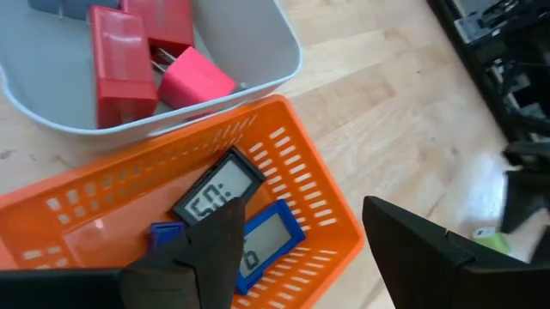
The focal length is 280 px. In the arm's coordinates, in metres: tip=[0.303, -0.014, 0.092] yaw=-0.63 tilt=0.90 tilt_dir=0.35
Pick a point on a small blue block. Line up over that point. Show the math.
Small blue block: at (167, 231)
Where the gripper would land: (206, 229)
Gap right in the picture ≈ -0.031 m
Gap up in the picture ≈ -0.005 m
Picture right, in the arm's axes = (cos(yaw), sin(yaw)) = (cos(-0.63), sin(-0.63)) = (0.808, -0.589)
Picture up, in the arm's axes = (-sin(yaw), cos(yaw)) = (0.589, 0.808)
Move = gap right · picture right + gap up · picture up = -0.031 · (0.808, -0.589) + (-0.005) · (0.589, 0.808) = (-0.028, 0.014) m
Goal = tip + move = (0.303, -0.014) + (-0.028, 0.014) = (0.275, 0.000) m
Length of the move = √((-0.028)² + 0.014²) = 0.031 m
Lined up before the move (within 0.02 m)? 0.031 ≥ 0.02, so no
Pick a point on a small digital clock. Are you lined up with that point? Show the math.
Small digital clock: at (234, 179)
Where the gripper would land: (206, 229)
Gap right in the picture ≈ 0.012 m
Gap up in the picture ≈ 0.034 m
Picture right, in the arm's axes = (cos(yaw), sin(yaw)) = (cos(-0.63), sin(-0.63)) = (0.808, -0.589)
Picture up, in the arm's axes = (-sin(yaw), cos(yaw)) = (0.589, 0.808)
Move = gap right · picture right + gap up · picture up = 0.012 · (0.808, -0.589) + 0.034 · (0.589, 0.808) = (0.030, 0.020) m
Goal = tip + move = (0.303, -0.014) + (0.030, 0.020) = (0.333, 0.006) m
Length of the move = √(0.030² + 0.020²) = 0.036 m
Lined up (within 0.02 m)? 0.036 ≥ 0.02, so no
